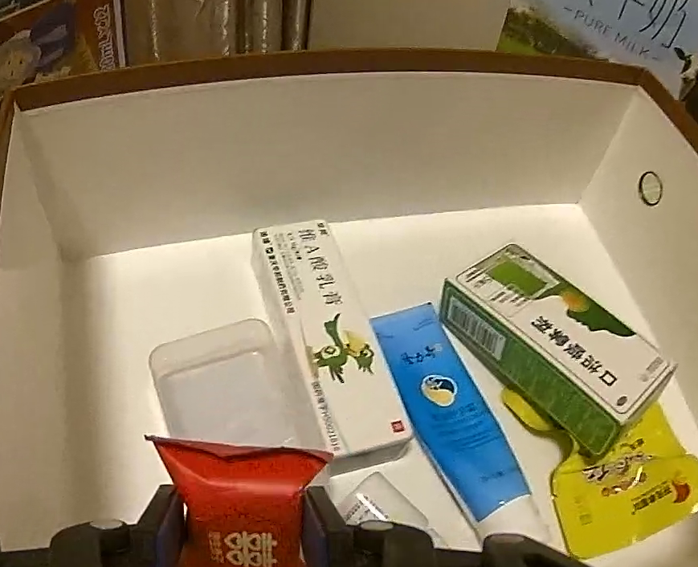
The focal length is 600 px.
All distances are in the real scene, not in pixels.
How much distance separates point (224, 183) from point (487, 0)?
1.904 ft

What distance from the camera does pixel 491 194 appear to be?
1.192 ft

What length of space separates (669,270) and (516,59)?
0.151 metres

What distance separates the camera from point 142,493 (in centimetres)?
23.5

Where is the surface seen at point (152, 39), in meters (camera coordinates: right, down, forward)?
(-0.441, -0.592, 1.289)

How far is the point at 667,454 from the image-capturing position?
26.7cm

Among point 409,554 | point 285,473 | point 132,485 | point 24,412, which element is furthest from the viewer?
point 132,485

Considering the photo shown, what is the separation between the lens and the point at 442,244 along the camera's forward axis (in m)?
0.351

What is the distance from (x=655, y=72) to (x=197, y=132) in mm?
347

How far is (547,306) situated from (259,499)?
198mm

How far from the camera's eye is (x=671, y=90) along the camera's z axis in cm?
39.8

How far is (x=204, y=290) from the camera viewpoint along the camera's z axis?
304 millimetres

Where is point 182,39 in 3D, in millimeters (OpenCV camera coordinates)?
(-362, -575, 1273)

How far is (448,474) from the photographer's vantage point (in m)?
0.252

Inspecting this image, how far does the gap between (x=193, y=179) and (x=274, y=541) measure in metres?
0.202

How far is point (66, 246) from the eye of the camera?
292 millimetres

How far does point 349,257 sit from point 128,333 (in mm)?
126

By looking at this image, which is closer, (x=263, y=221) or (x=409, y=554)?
(x=409, y=554)

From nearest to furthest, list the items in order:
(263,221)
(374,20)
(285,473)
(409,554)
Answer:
(409,554) < (285,473) < (263,221) < (374,20)

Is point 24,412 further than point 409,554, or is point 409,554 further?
point 24,412

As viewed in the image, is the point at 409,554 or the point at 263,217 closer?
the point at 409,554

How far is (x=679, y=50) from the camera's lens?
374 millimetres

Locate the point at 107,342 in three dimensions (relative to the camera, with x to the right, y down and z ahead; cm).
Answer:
(-11.8, 2.8, 27.6)
